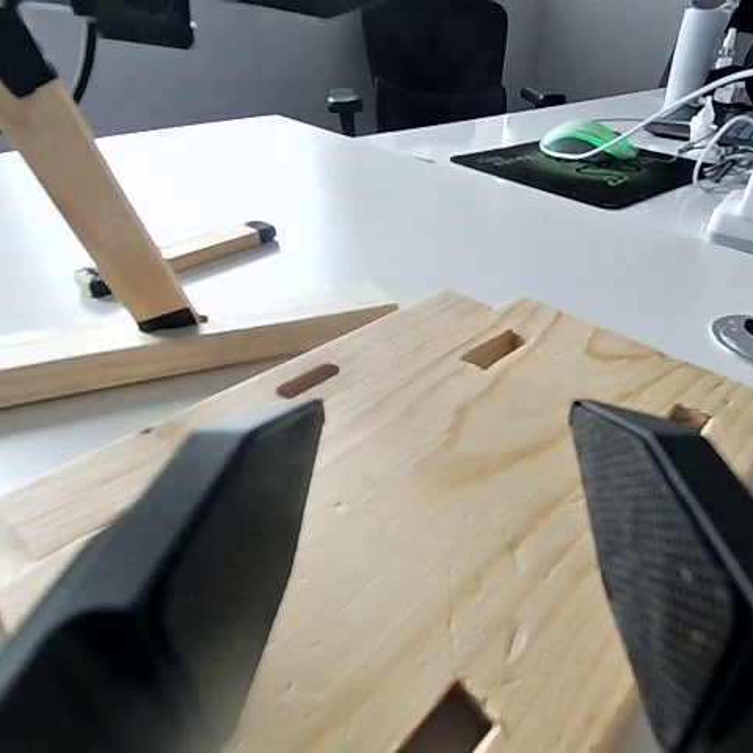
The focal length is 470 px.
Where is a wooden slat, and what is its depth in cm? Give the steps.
Location: (43, 124)
Opposite edges: (41, 183), (96, 147)
Size in the image = sqrt((96 - 41)^2 + (183 - 147)^2) = 66 px
Actual size ≈ 2.6 cm
Distance = focal length * actual size / size in the image = 470 * 2.6 / 66 = 18.5 cm
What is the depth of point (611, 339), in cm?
22.7
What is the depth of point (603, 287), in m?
0.326
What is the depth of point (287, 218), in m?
0.407
